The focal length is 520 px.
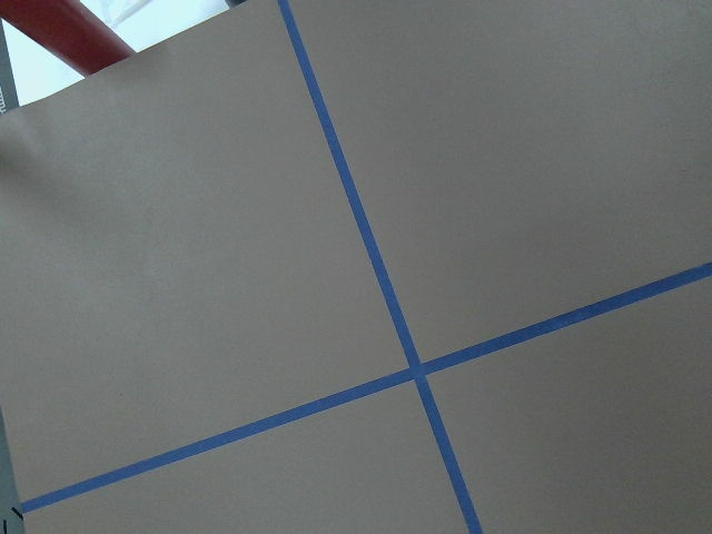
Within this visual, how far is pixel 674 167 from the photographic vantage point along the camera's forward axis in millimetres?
414

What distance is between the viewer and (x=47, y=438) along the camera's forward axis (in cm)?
49.0

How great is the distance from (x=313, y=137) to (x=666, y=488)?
0.41 m

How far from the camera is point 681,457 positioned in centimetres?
38.2

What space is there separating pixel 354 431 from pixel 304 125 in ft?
0.92

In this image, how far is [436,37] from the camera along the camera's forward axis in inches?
18.61

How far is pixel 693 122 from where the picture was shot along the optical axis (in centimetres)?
41.7

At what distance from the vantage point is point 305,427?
0.44 metres

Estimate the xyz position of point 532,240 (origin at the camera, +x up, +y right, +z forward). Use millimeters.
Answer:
(24, 145, 428)

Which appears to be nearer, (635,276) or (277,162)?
(635,276)

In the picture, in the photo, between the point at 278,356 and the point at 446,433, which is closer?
the point at 446,433

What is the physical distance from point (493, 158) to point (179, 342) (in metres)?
0.33

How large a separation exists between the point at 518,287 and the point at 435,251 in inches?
2.93

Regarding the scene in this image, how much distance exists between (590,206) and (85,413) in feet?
1.60

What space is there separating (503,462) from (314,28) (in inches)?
16.75

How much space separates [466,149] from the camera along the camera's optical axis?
451mm

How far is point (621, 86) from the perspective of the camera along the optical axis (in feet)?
1.42

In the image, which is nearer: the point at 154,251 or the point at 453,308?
the point at 453,308

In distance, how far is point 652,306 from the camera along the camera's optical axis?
0.40m

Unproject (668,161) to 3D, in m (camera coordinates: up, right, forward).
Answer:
(0.087, 0.251, 0.416)

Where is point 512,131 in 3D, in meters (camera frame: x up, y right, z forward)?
(0.119, 0.134, 0.445)
